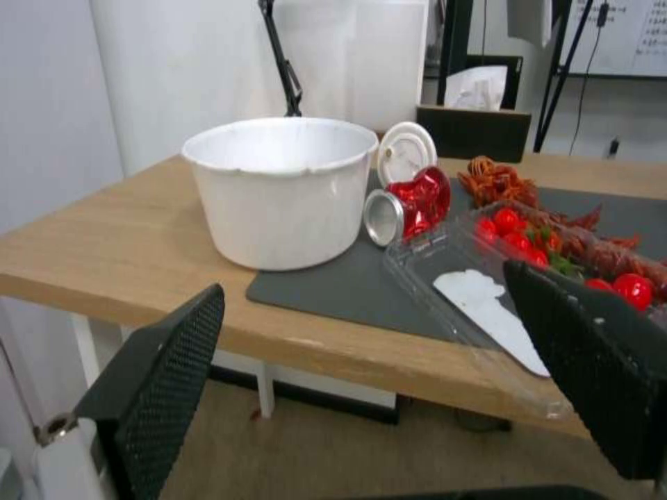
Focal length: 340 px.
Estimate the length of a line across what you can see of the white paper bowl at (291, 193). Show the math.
Physical size ~ 17.7 cm
Opposite edges: (199, 193), (365, 193)
Size in pixels = 365 - 199 = 166 px
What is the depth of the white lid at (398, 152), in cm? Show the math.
Physical size ~ 8.0 cm
Opposite edges: (378, 158), (433, 144)
Size in pixels = sqrt((433 - 378)**2 + (158 - 144)**2) = 57 px
Distance from the camera = focal length * physical size / size in pixels = 340 * 8.0 / 57 = 47.7 cm
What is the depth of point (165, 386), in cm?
8.4
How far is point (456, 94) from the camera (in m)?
0.73
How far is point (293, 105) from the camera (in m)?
0.74
